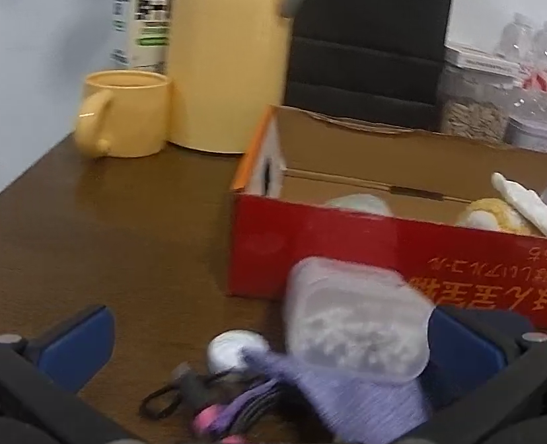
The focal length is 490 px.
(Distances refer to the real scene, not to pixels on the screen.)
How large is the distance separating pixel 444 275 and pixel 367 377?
10.9 centimetres

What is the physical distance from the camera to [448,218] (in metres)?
0.46

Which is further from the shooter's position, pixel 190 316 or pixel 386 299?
pixel 190 316

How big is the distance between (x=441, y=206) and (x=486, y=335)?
1.301 ft

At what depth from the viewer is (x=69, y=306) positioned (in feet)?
0.91

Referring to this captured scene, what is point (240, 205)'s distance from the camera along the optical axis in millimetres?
278

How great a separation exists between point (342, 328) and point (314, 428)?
0.06 metres

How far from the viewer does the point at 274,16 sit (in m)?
0.49

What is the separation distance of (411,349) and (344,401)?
3.8 centimetres

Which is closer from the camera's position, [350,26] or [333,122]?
[333,122]

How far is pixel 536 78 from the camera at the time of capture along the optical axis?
2.319 ft

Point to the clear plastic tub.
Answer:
[357, 320]

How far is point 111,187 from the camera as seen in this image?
43.7 cm

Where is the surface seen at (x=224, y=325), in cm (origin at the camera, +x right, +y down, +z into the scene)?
(-2.8, 6.1, 28.5)

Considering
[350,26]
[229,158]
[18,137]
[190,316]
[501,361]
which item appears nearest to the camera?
[501,361]

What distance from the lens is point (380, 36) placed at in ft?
2.06

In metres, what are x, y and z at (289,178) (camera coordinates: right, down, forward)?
(0.016, -0.044, 0.500)

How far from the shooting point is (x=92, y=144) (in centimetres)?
44.8
